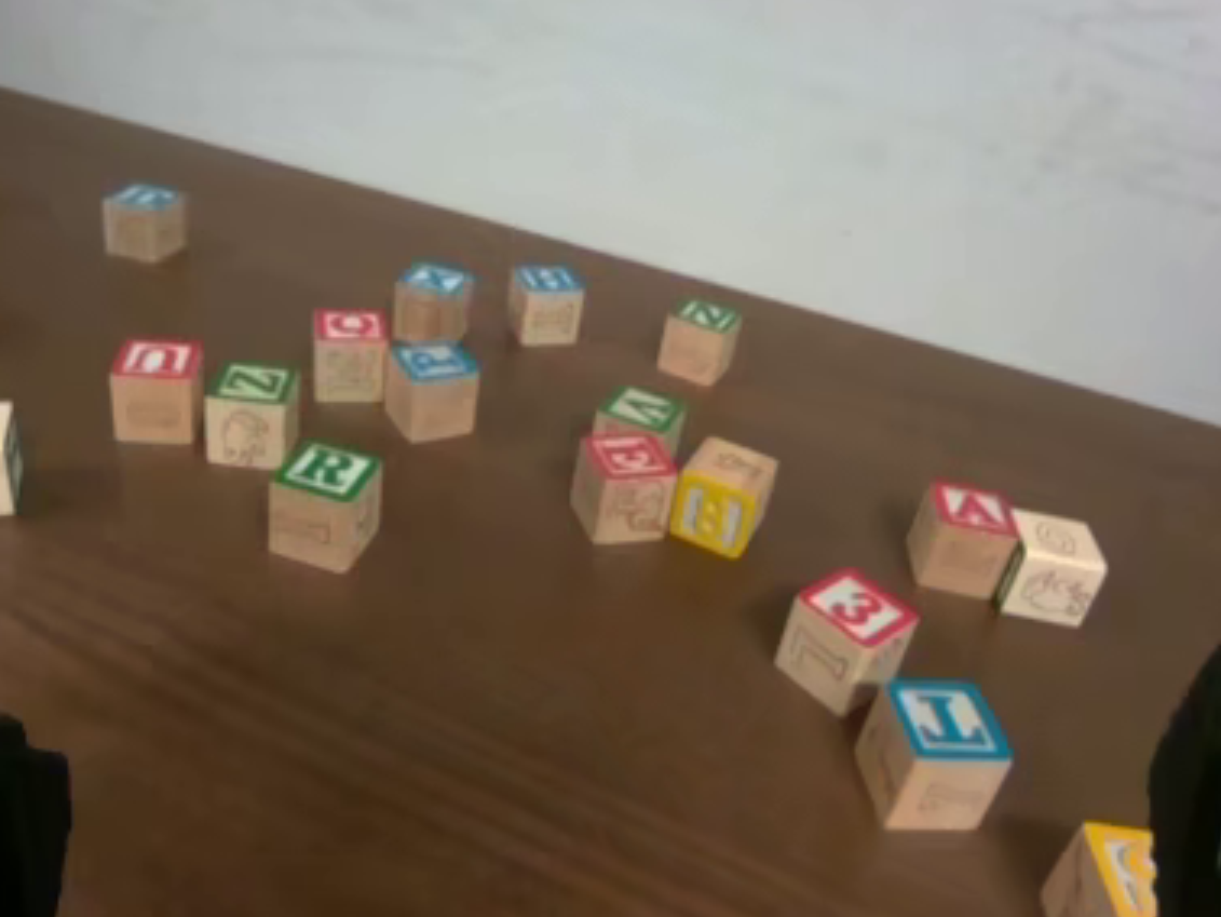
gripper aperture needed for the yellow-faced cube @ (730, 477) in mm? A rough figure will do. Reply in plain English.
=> Roughly 33 mm.
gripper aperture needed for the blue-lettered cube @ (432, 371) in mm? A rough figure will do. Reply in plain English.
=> Roughly 38 mm.
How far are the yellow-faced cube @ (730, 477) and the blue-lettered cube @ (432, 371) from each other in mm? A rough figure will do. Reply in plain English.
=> That's roughly 130 mm.
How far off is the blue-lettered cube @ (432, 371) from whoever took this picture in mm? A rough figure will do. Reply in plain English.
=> Approximately 438 mm.
